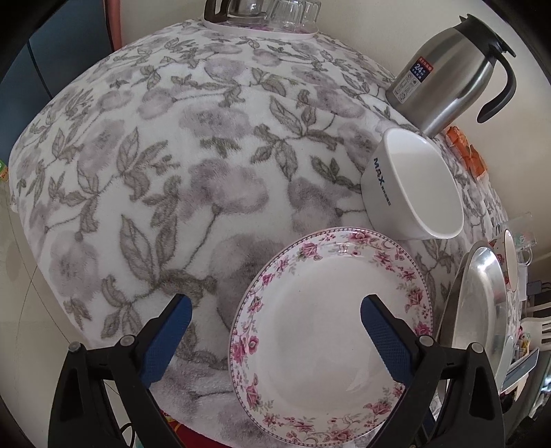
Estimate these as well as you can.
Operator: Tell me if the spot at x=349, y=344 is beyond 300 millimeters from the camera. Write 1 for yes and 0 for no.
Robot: 0
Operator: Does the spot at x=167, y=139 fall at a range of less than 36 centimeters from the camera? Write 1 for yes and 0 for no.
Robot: 1
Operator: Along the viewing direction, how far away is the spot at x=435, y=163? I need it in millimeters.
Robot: I'd estimate 171 millimeters.
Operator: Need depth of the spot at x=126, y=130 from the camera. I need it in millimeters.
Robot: That's 160 millimeters.
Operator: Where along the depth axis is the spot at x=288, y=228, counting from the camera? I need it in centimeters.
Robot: That's 17.0 centimeters.
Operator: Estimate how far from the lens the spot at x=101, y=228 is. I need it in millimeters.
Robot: Around 134 millimeters.
